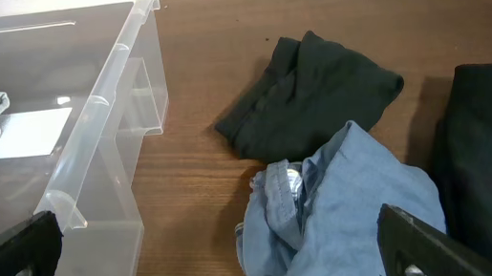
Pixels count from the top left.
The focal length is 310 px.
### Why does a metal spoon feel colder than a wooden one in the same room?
Metal conducts heat away from your hand faster than wood does.

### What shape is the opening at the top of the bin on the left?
It looks roughly rectangular, with straight sides.

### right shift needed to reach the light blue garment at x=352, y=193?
Yes

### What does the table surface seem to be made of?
It seems to be made of brown wood, or something with a wood-grain finish.

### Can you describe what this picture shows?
A see-through container sits at the left of a brown wood-grain surface, with a crumpled blue cloth item and dark cloth items lying beside it and dark gripper tips at the lower edges.

